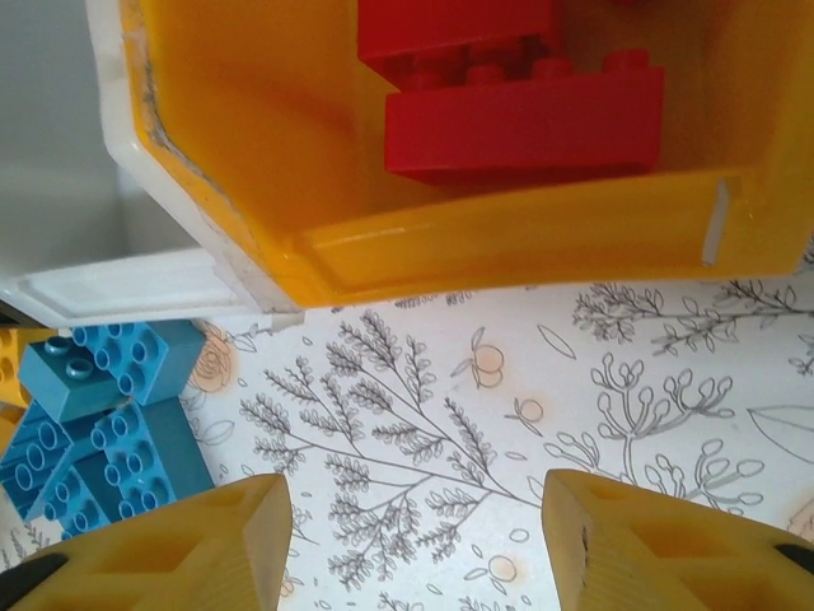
Should the hand be moved left or right to match up with the red lego seen at (557, 126)? Reply in plain English. The answer is right.
I'm the arm. In my wrist camera, how far is the red lego seen at (557, 126) above or below where I'm pointing? (in centimetres) Reply in plain English. That's 6.1 centimetres up, gripper frame.
how far is the red lego seen at (557, 126) in front of gripper along the direction its pointing
(in centimetres) Reply in plain English. Approximately 4.5 centimetres.
